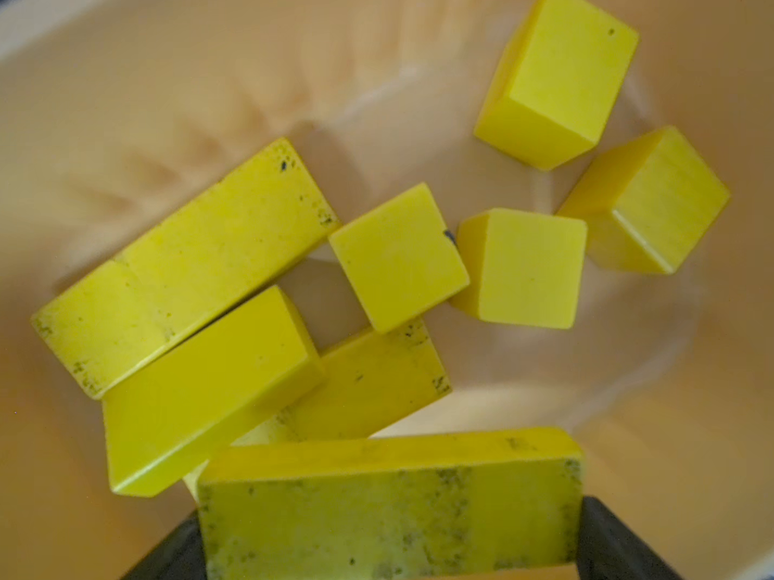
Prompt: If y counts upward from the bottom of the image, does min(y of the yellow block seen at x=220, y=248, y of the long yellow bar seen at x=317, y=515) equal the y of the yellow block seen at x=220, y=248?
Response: no

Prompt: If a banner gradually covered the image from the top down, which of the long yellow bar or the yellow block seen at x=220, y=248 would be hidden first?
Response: the yellow block

